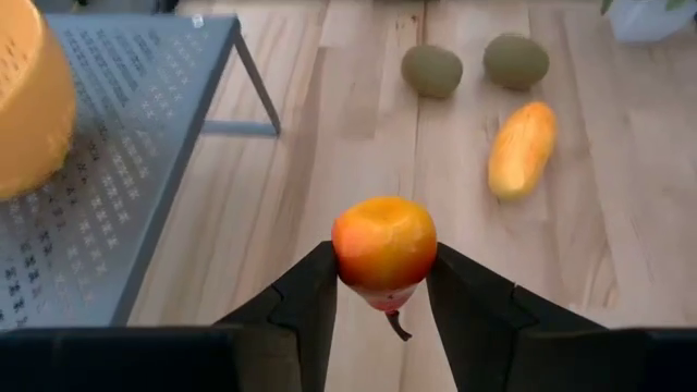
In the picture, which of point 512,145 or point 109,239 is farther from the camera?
point 512,145

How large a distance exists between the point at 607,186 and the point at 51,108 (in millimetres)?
452

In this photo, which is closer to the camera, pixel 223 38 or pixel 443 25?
pixel 223 38

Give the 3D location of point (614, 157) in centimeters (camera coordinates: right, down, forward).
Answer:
(27.5, -4.4, 36.5)

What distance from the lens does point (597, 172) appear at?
35.9 centimetres

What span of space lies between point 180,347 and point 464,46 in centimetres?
49.8

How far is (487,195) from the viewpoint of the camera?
358 millimetres

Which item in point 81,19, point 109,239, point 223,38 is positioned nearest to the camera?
point 109,239

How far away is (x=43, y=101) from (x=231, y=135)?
241 millimetres

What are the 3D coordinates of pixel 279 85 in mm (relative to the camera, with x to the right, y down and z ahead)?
(-93, -147, 454)

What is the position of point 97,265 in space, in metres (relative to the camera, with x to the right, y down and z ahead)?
(-0.143, 0.037, 0.197)

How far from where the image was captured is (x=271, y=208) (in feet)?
1.226

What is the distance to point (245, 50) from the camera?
31.3 centimetres

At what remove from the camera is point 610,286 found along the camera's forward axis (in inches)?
12.15

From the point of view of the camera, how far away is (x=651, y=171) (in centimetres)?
35.4

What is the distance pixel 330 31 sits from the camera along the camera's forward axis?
0.491 m

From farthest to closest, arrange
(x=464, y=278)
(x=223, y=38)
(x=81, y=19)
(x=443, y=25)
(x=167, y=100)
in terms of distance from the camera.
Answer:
(x=443, y=25) > (x=81, y=19) > (x=223, y=38) > (x=167, y=100) > (x=464, y=278)

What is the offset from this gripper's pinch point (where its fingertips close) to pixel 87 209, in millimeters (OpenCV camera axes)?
(-172, -13, 105)

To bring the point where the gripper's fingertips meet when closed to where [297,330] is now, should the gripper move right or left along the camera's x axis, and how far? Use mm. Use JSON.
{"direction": "left", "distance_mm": 19}

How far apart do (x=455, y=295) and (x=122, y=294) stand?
18.6 centimetres

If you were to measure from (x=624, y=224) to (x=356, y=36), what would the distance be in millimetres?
384

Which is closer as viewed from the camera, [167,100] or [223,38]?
[167,100]

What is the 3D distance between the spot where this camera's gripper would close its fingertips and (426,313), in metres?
0.226

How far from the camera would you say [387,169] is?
38.2 cm

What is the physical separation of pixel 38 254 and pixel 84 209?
1.31 inches

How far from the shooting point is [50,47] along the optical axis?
0.188 meters

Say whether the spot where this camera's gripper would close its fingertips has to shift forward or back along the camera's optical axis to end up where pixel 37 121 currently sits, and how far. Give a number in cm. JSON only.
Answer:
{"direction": "forward", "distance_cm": 7.6}
